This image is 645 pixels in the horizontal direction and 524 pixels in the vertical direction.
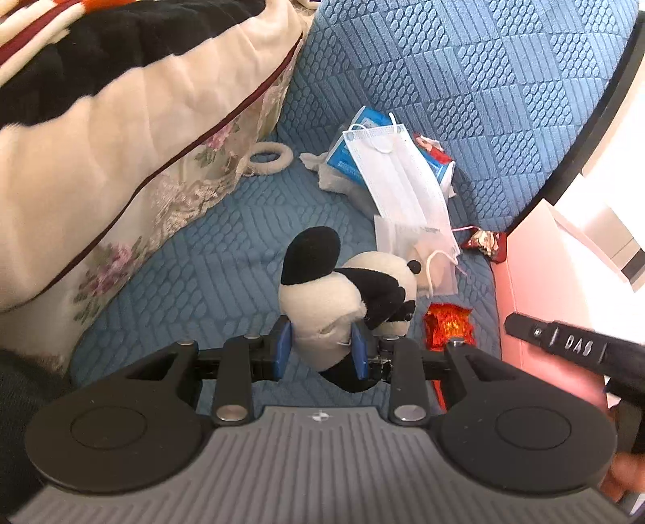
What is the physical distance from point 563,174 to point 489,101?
5.84 inches

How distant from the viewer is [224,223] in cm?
27.8

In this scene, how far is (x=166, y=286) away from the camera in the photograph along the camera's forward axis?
219mm

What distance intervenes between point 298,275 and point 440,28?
33.0cm

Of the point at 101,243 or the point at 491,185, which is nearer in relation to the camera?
the point at 101,243

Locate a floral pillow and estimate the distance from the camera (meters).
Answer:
(111, 275), 0.180 meters

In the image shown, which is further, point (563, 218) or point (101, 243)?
point (563, 218)

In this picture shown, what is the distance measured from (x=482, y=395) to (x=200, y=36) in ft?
0.889

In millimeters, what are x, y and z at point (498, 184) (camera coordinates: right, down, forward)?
(240, -93, 360)

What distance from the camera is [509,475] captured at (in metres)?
0.035

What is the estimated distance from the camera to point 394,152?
13.22 inches

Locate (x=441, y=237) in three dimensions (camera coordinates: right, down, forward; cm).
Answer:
(13.5, -1.8, 33.2)

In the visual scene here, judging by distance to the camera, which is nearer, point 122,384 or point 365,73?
point 122,384

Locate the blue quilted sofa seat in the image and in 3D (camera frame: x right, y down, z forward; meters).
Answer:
[194,282], at (-0.106, 0.025, 0.230)

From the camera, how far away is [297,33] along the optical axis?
0.290m

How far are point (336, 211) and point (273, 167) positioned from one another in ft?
0.293

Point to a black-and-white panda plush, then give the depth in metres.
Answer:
(347,298), 0.133 metres

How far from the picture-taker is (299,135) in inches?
15.28

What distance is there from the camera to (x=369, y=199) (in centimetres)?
34.6

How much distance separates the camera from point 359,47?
11.85 inches
